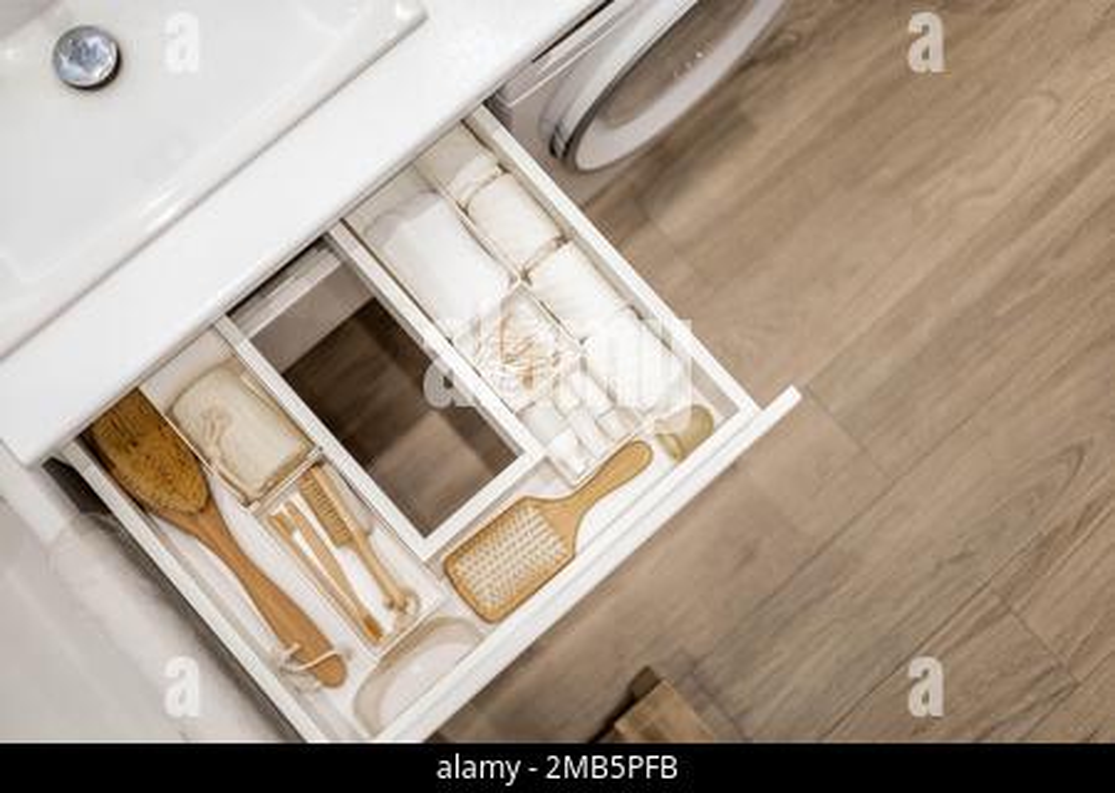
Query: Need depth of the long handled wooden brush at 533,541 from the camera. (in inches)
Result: 62.9 inches.
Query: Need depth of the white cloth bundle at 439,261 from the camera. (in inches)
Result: 63.2 inches.
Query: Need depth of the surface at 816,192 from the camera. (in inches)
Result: 84.3 inches.
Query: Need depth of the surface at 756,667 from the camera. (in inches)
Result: 81.4 inches.
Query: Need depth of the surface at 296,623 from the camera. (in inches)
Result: 61.8 inches.
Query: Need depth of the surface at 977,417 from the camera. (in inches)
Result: 83.3 inches.
